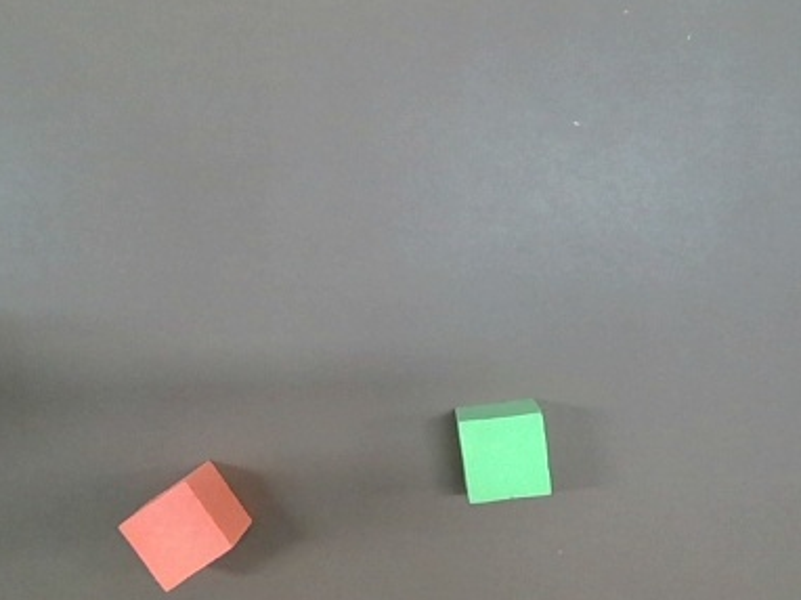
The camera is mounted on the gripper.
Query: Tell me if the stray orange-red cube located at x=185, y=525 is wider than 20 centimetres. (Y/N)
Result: N
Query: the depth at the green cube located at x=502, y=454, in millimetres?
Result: Around 564 millimetres
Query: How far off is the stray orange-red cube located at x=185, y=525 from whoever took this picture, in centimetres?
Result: Around 57.9 centimetres
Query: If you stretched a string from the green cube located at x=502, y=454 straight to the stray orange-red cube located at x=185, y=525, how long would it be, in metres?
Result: Around 0.232 metres
